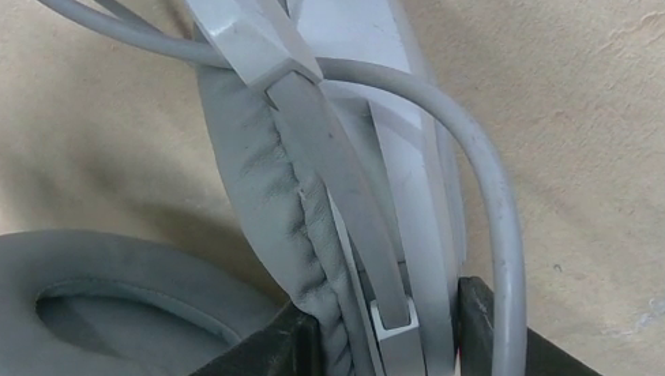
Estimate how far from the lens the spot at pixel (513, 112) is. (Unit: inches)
7.6
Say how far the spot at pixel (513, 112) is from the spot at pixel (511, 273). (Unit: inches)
4.4
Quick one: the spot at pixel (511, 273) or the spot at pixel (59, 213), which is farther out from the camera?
spot at pixel (59, 213)
